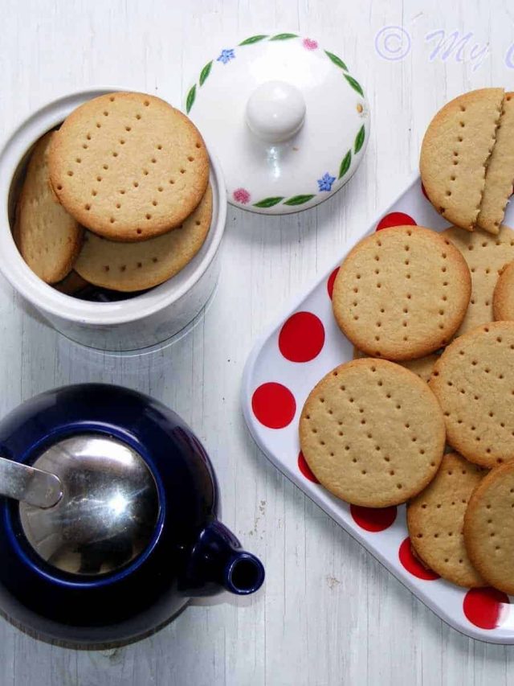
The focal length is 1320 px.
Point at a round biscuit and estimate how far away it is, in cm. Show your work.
Pixel: (129, 166)
Edges: (50, 150), (208, 179)
Span in the image = √((208 − 50)² + (179 − 150)²) = 161 px
Real span ≈ 7.0 cm
Distance from the camera = focal length × real span / span in the image = 1320 × 7.0 / 161 = 57.4 cm
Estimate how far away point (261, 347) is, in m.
0.668
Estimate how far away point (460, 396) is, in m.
0.668
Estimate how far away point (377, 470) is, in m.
0.661
